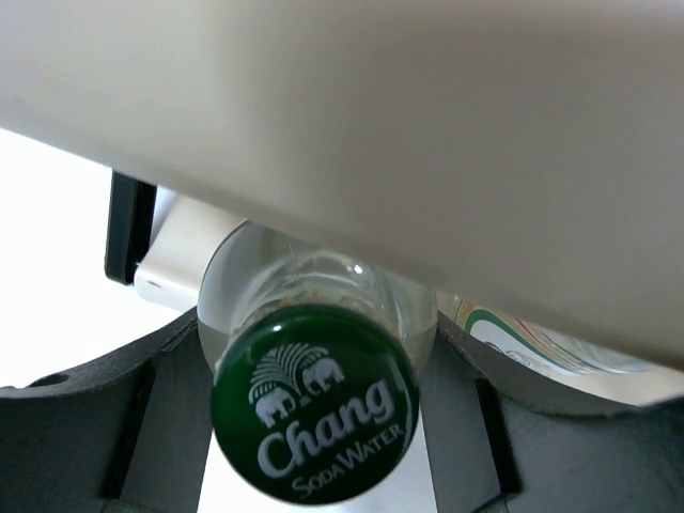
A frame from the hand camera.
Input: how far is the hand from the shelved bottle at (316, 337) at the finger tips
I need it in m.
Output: ~0.072 m
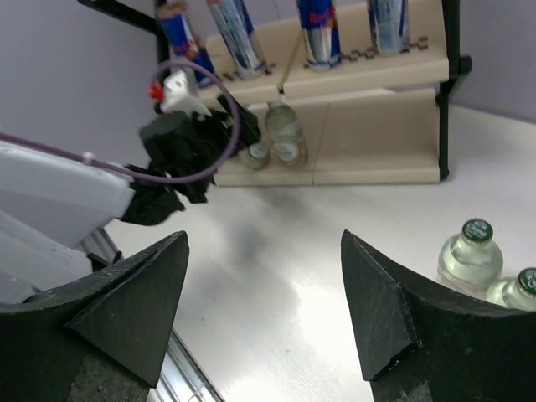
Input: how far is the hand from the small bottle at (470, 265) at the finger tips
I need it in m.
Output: ~0.298 m
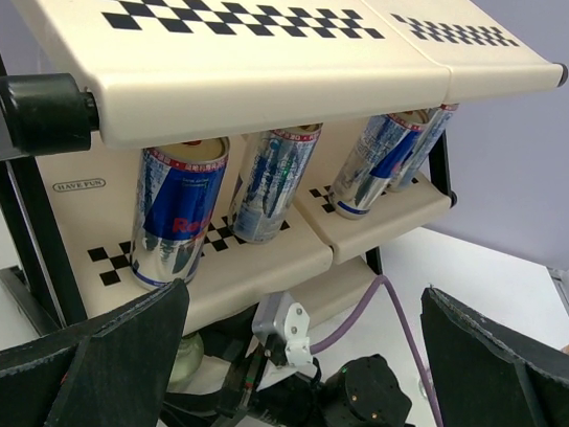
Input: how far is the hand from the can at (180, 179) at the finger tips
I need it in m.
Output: ~0.135 m
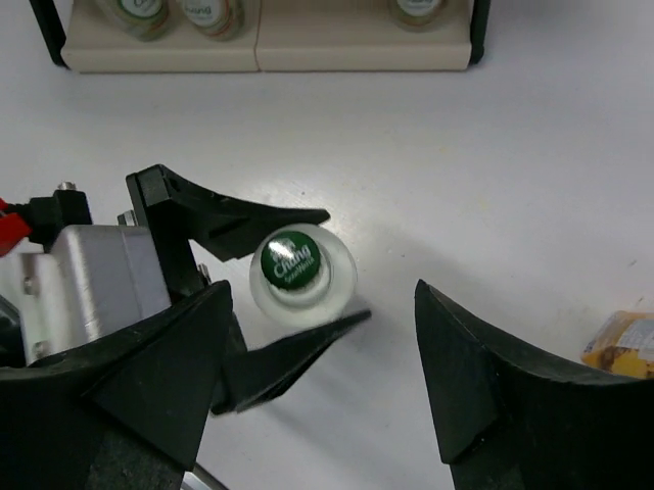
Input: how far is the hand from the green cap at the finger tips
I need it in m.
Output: ~0.035 m
